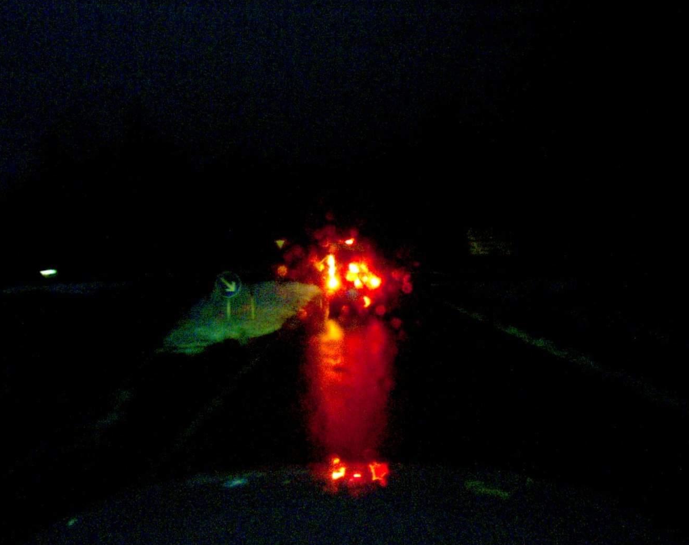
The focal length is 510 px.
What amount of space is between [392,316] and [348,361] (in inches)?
302

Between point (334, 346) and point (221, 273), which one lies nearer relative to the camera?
point (334, 346)

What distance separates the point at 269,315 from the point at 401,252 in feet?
190

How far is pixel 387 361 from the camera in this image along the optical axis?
26.8 feet

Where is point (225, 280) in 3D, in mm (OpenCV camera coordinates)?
(-2799, 186, 11938)

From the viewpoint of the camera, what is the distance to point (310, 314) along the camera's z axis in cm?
1570

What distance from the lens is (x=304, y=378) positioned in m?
6.99

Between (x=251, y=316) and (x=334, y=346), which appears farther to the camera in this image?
(x=251, y=316)

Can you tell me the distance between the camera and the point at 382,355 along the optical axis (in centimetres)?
870

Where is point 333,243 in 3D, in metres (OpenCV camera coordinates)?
(-0.60, -1.63, 28.36)

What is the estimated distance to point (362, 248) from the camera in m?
28.4

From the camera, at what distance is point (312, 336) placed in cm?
1076

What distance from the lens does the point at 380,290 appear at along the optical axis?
15910 millimetres

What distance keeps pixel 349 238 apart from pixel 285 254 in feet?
21.7

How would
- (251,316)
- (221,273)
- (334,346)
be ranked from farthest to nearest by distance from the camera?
(251,316)
(221,273)
(334,346)

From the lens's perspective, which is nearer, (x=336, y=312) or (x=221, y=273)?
(x=221, y=273)

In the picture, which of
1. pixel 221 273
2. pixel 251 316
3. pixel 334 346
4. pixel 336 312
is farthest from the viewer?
pixel 336 312

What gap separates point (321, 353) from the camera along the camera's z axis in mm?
8812

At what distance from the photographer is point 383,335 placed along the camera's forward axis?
35.7ft

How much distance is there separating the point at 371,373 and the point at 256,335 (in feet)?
15.8

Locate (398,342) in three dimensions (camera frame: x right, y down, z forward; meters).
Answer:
(1.07, 1.37, 10.03)

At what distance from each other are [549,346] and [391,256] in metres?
61.0

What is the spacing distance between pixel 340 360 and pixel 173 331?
4.95 meters
